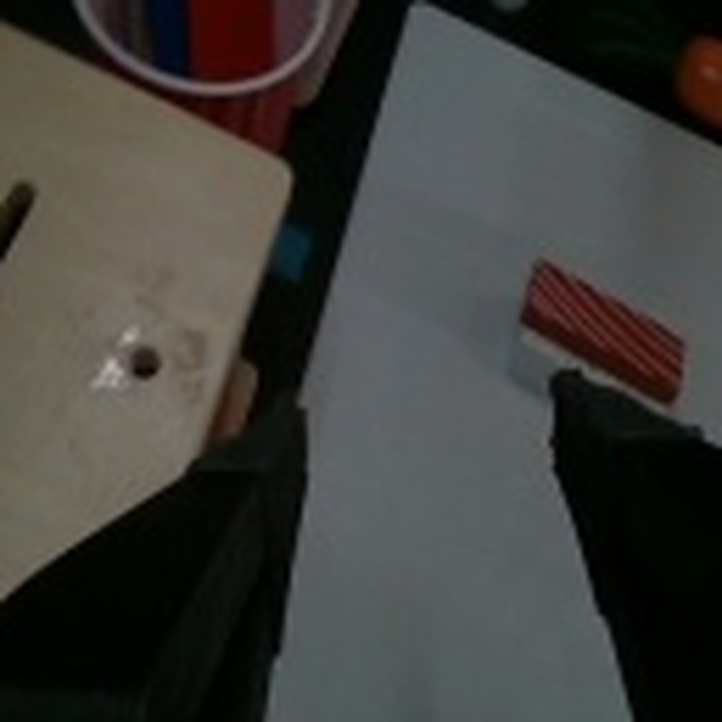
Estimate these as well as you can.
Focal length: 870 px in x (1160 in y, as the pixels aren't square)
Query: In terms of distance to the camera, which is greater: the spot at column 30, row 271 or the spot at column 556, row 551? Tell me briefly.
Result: The spot at column 556, row 551 is more distant.
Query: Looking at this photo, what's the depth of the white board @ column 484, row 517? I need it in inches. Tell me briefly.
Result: I'd estimate 14.5 inches.
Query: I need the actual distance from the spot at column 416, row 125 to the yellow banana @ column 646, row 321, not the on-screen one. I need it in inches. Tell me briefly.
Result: I can't find the yellow banana in this picture.
